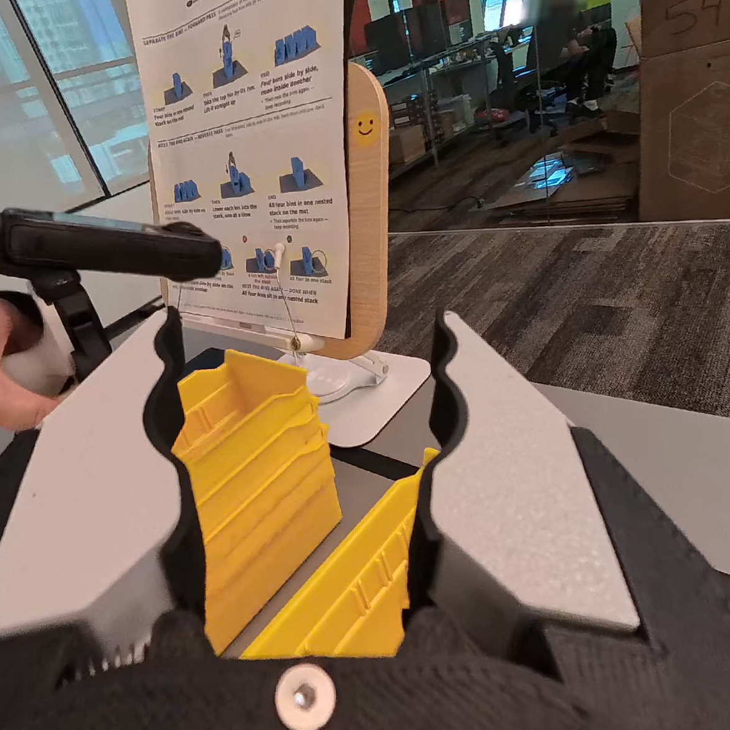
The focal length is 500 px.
> How far is the printed instruction sheet at pixel (233, 40) from me, looking through this camera?
About 0.43 m.
> How far is the point at (651, 74) from me, looking through this camera?
About 2.19 m.
> How far is the point at (685, 261) from me, looking through this camera?
About 2.15 m.
> How far is the grey table at pixel (687, 494) from me, looking through this camera?
About 0.40 m.
> How far is the point at (543, 45) from me, looking through this camera?
About 4.45 m.
> How far is the point at (567, 362) from me, looking through this camera?
About 1.77 m.
> How far is the point at (543, 45) located from the point at (501, 599)?
About 5.41 m.
